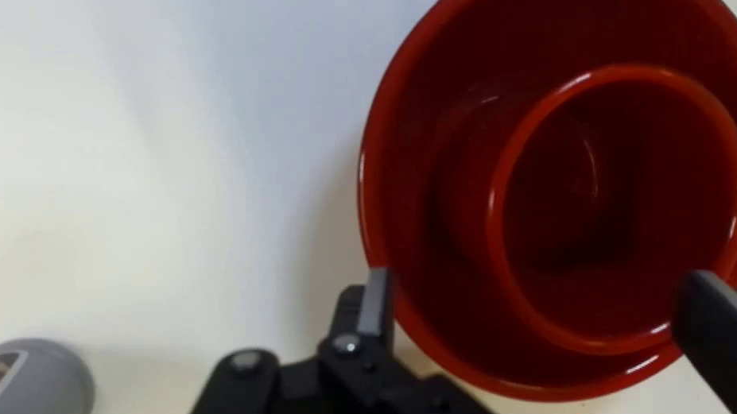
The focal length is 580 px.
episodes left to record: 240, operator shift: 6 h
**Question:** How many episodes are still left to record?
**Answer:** 240 episodes

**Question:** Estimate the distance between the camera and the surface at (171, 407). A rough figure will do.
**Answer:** 253 mm

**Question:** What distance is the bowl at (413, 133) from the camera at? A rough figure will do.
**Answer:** 222 mm

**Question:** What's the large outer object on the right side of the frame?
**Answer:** A red bowl

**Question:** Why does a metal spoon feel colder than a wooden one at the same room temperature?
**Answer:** Metal conducts heat away from your hand faster than wood does.

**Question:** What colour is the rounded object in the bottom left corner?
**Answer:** Grey

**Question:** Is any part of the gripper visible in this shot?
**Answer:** Yes, at the bottom and right.

